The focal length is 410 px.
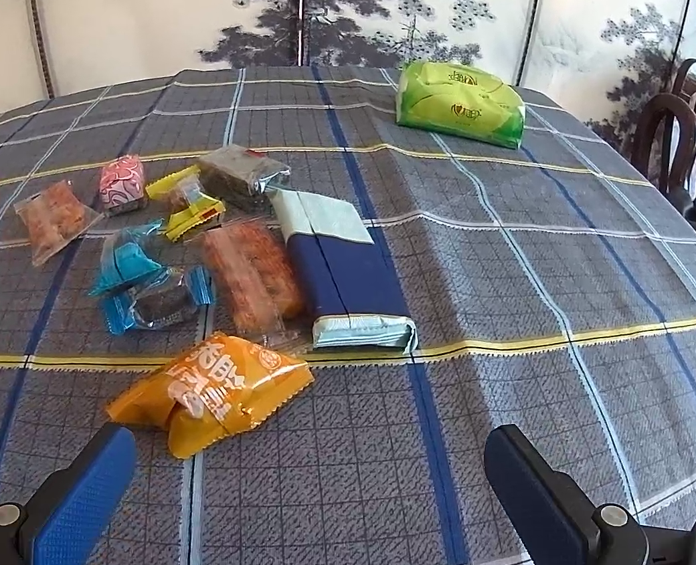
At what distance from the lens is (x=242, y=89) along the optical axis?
0.471 m

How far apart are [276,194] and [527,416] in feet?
0.630

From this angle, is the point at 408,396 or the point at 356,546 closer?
the point at 356,546

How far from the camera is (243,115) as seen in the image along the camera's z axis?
404 millimetres

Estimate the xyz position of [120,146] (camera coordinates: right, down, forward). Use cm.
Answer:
(-22.0, -13.8, 34.6)

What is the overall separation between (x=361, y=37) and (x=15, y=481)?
790mm

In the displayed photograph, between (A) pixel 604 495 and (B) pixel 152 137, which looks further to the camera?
(B) pixel 152 137

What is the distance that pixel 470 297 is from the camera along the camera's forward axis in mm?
235

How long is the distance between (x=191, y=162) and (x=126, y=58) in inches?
19.45

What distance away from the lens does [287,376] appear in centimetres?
16.5

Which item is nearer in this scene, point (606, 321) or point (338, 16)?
point (606, 321)

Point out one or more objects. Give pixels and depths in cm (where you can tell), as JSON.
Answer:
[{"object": "pink sweet", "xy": [122, 182], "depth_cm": 25.8}, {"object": "plaid-clothed table", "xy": [508, 321], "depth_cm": 22.6}, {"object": "dark clear-wrapped bar", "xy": [241, 174]}, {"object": "green tissue pack", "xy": [462, 110], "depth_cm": 38.3}, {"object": "orange pouch", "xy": [214, 388], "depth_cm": 14.2}, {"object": "blue-and-white packet", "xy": [344, 261], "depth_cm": 21.6}]

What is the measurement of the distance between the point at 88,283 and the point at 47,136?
313 mm

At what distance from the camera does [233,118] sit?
0.398 m

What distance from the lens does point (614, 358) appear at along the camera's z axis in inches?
8.50

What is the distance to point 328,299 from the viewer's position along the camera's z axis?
18.9 cm

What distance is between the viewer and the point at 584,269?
274 millimetres

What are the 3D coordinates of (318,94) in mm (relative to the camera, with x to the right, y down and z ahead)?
(-32, -229, 464)
